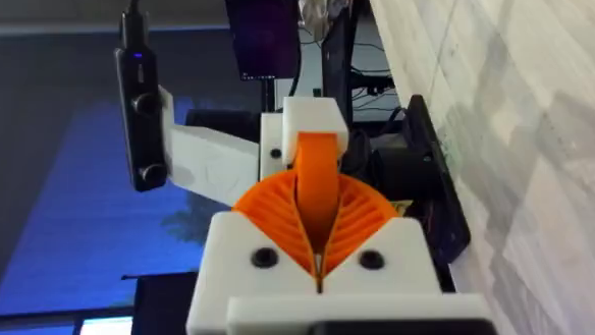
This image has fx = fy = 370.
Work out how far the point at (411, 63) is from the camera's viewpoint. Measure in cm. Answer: 49.1 centimetres
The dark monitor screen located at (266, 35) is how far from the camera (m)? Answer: 1.917 metres
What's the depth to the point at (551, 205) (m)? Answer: 0.244 metres
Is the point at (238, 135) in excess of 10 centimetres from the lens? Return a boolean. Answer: true
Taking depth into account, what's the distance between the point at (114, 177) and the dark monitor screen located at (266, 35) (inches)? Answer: 57.1 inches
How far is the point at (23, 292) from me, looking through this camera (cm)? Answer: 219.0 centimetres
